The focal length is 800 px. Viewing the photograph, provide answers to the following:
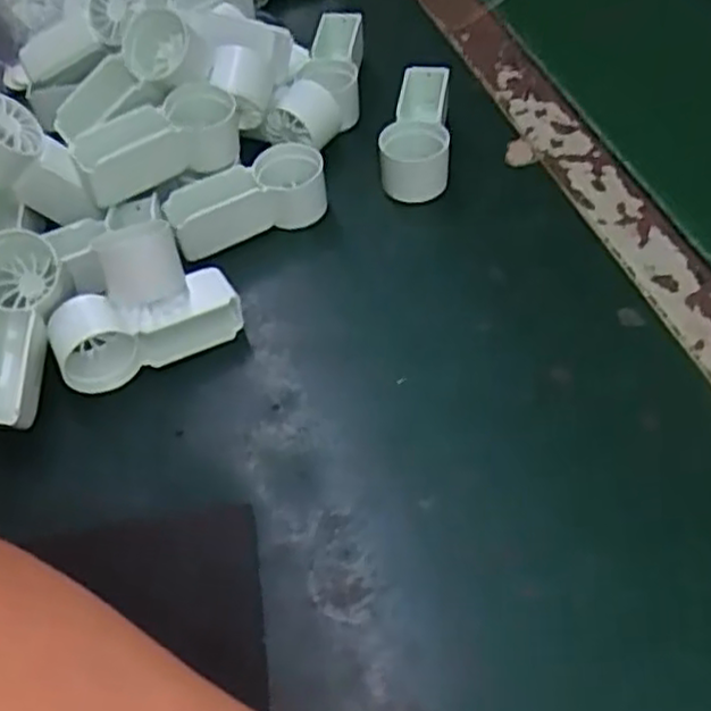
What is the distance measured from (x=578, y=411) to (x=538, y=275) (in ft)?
0.28

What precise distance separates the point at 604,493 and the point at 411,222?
0.660 ft

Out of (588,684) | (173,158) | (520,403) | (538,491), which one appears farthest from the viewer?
(173,158)

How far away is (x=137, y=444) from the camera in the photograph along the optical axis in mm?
390

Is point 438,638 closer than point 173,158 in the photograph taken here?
Yes

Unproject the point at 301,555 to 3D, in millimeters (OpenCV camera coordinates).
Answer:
(-23, 87, 343)

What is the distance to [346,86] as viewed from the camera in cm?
51.9

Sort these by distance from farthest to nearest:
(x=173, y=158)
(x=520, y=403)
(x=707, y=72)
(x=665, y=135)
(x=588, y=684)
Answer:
1. (x=665, y=135)
2. (x=707, y=72)
3. (x=173, y=158)
4. (x=520, y=403)
5. (x=588, y=684)

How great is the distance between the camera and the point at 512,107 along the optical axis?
0.54 metres

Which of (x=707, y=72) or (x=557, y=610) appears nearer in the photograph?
(x=557, y=610)

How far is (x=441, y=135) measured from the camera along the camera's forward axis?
0.47 m

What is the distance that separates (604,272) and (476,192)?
9.2 centimetres

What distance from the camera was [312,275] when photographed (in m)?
0.45

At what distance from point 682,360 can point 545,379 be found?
0.229 ft

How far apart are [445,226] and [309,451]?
16.3 cm

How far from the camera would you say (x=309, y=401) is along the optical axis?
39.2 cm

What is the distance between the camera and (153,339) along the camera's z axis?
41.1 cm

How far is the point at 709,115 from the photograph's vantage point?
1138 mm

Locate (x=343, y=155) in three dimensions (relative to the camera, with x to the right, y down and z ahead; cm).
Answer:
(-0.8, -13.1, 52.7)

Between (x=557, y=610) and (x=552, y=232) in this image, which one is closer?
(x=557, y=610)

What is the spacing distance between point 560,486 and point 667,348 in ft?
0.34

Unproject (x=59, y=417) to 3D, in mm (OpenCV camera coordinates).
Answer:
(-147, 31, 394)

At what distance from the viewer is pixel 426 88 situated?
1.748 ft
